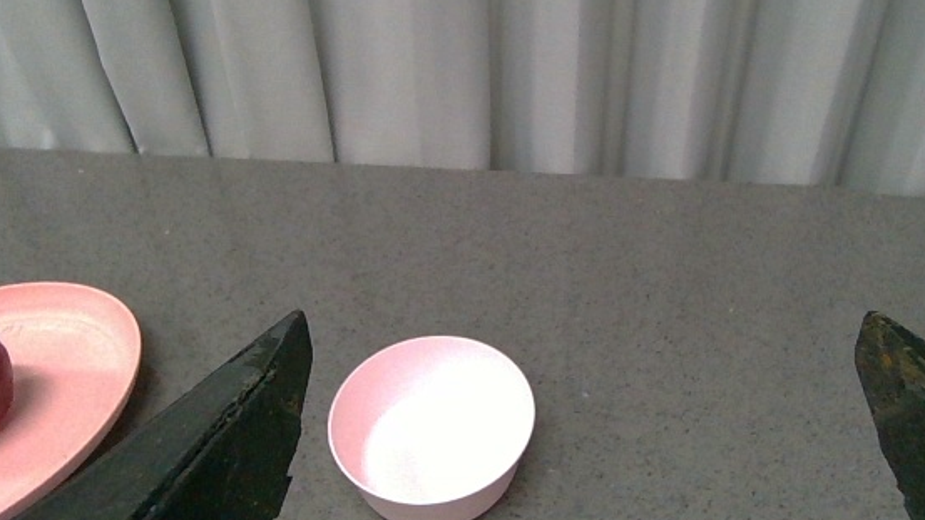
depth of the bowl
(in cm) Roughly is fine. Just the number. 44
Quick check: the bowl wider than 9.4 centimetres? Yes or no? yes
